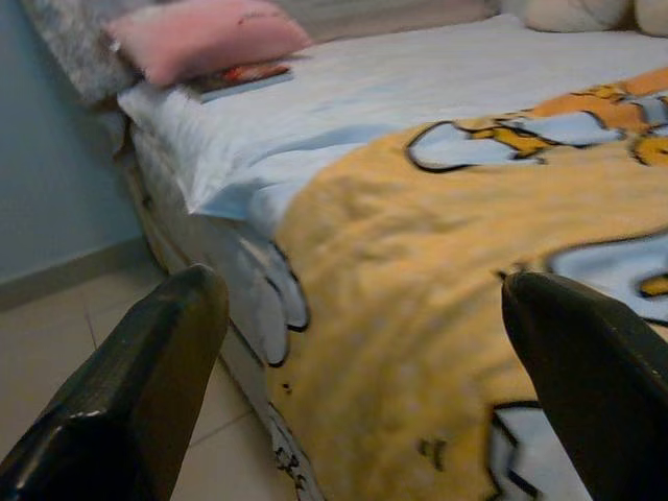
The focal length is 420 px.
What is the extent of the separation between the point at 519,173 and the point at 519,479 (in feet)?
0.780

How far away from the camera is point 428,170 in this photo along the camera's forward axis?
38.4 cm

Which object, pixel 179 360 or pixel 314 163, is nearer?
pixel 179 360

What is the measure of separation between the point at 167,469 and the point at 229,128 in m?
0.601

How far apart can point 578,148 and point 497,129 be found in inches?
3.59

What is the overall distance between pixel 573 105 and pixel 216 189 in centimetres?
45.9

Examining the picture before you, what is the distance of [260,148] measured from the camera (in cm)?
52.6

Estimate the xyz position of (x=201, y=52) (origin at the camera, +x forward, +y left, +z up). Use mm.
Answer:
(876, 272, 404)

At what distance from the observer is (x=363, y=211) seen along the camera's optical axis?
0.356 meters

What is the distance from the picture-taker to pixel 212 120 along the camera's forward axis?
0.662m

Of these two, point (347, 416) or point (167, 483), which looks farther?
point (347, 416)

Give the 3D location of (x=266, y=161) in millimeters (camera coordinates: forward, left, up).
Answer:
(500, 79, 102)

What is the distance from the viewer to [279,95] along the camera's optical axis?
737 mm

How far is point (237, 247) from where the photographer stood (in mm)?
526

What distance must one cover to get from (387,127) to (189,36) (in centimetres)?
56.5

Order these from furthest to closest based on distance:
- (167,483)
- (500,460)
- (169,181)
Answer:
(169,181) > (500,460) > (167,483)

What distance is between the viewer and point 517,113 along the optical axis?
524 millimetres

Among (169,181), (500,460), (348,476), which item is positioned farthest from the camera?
(169,181)

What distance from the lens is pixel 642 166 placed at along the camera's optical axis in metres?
0.367

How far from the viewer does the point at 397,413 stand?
28.0 cm

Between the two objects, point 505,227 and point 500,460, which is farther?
point 505,227

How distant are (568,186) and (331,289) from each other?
0.207 metres

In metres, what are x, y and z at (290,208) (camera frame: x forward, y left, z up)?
(0.411, 0.041, 0.038)
